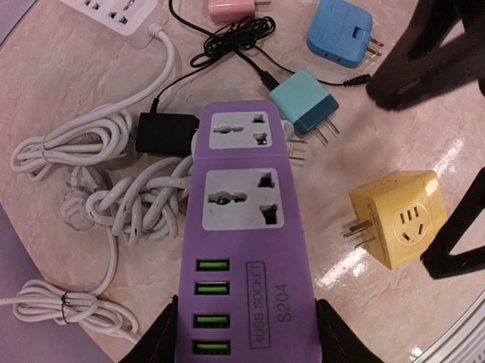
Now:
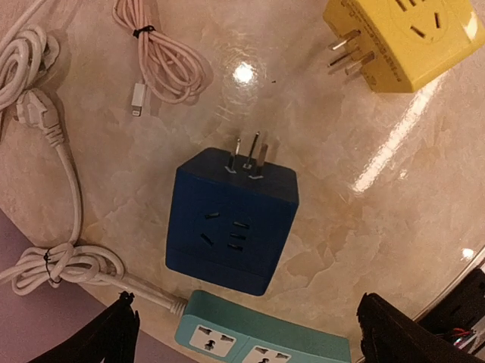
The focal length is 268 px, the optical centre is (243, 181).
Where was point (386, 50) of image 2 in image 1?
[383, 244]
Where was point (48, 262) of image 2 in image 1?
[65, 304]
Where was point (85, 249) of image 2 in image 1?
[107, 304]
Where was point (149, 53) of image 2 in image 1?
hidden
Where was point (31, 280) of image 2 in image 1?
[39, 311]
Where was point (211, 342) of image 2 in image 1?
out of view
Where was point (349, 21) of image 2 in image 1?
[368, 216]
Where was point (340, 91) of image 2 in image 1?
[344, 246]
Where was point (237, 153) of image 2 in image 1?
hidden
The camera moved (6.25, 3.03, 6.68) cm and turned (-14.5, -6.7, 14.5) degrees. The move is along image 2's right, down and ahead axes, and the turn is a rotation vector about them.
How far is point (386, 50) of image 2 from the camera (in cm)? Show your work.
In image 1: (383, 244)
Lens distortion: too large to triangulate
Depth ~ 9.5 cm
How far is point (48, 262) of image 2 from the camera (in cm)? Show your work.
In image 1: (65, 304)
Lens distortion: too large to triangulate
Depth ~ 21.3 cm
